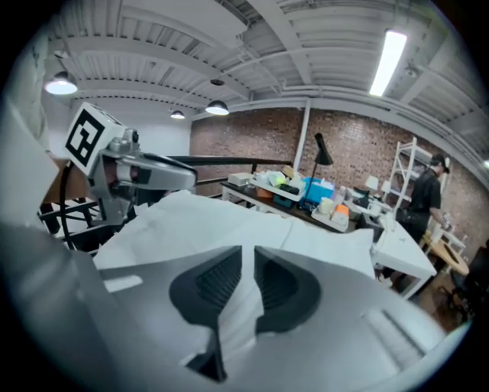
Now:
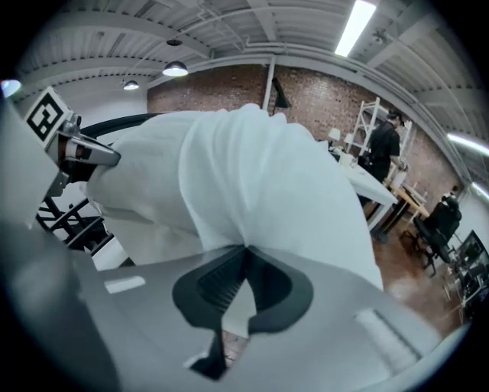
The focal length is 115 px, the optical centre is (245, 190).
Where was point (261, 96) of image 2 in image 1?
[296, 139]
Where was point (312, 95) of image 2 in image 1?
[347, 138]
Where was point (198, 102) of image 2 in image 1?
[236, 140]
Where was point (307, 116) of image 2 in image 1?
[342, 161]
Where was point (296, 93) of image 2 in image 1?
[331, 137]
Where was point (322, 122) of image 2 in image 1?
[357, 167]
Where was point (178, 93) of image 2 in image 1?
[218, 129]
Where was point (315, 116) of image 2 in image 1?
[351, 161]
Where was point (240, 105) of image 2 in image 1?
[275, 147]
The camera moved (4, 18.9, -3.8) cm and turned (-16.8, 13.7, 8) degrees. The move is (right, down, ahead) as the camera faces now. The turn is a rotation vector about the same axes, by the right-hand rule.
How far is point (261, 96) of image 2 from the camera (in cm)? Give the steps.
Same point in image 1: (296, 139)
Lens distortion: too large to triangulate
Depth by eye ≈ 228.6 cm
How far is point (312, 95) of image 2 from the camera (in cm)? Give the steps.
Same point in image 1: (347, 138)
Lens distortion: too large to triangulate
Depth by eye ≈ 186.4 cm
